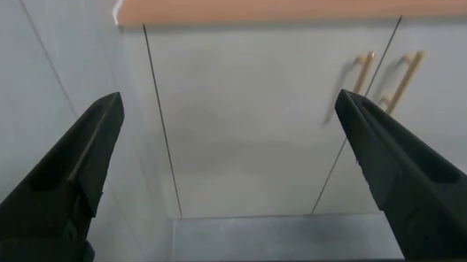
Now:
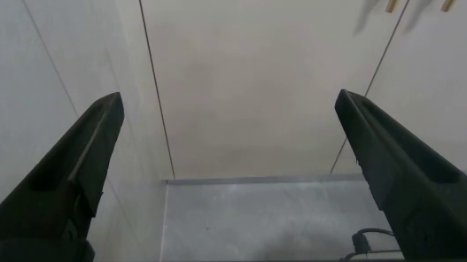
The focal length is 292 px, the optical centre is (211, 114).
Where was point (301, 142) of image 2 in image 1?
[286, 193]
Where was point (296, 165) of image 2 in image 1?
[283, 208]
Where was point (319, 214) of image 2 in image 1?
[304, 245]
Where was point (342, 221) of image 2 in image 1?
[323, 252]
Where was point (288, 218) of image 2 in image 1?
[278, 249]
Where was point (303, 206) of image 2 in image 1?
[291, 238]
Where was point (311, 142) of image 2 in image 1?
[294, 193]
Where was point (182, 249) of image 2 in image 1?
out of view
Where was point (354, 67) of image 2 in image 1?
[324, 148]
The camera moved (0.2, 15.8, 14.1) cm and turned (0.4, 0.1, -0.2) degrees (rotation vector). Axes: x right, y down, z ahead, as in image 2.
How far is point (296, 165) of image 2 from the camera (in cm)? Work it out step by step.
Same point in image 1: (283, 208)
Lens distortion: small
Corrected for the turn = (283, 208) rotated by (-0.4, -0.1, 0.2) degrees = (282, 210)
Disparity in y = 210 − 165 = 45 px
Pixels from centre = 210 − 114 = 96 px
Depth = (focal length × move down − pixels from centre × move ahead) ÷ disparity = (292 × 15.8 − 96 × 14.1) ÷ 45 = (4613.6 − 1353.6) ÷ 45 = 3260 ÷ 45 = 72.4 cm
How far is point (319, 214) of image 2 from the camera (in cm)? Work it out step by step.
Same point in image 1: (304, 245)
Lens distortion: small
Corrected for the turn = (304, 245) rotated by (-0.4, -0.1, 0.2) degrees = (303, 248)
Disparity in y = 248 − 214 = 34 px
Pixels from centre = 248 − 114 = 134 px
Depth = (focal length × move down − pixels from centre × move ahead) ÷ disparity = (292 × 15.8 − 134 × 14.1) ÷ 34 = (4613.6 − 1889.4) ÷ 34 = 2724.2 ÷ 34 = 80.1 cm
